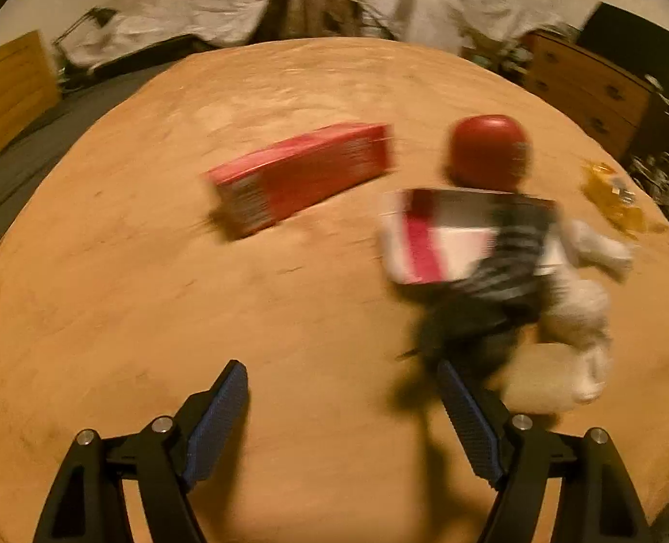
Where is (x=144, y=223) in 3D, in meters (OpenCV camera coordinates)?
(-0.152, -0.040, 0.199)

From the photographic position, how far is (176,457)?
6.0 centimetres

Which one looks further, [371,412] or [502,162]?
[502,162]

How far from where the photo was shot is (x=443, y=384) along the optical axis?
10.2cm

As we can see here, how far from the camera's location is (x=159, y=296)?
0.156m

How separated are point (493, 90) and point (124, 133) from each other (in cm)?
75.2

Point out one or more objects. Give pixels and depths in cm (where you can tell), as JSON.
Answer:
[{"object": "red round lid", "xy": [490, 152], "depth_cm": 18.6}, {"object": "red box", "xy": [299, 178], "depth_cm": 18.3}, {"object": "small tan block", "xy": [538, 386], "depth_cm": 10.7}, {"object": "tan blanket", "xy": [147, 318], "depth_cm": 14.7}, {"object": "yellow wrapper", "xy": [611, 197]}]

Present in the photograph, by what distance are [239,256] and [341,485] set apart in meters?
0.138

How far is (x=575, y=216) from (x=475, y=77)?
60.7 cm

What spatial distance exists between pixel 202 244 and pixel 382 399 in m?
0.145

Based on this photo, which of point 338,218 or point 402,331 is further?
point 338,218

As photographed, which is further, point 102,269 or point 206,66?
point 206,66

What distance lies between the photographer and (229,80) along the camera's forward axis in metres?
0.471

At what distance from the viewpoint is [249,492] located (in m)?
0.098

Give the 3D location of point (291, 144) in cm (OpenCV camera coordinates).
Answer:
(-3.0, -8.7, 18.8)

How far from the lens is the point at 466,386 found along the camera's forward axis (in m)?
0.085

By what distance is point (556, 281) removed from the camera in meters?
0.137

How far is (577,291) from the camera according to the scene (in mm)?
128
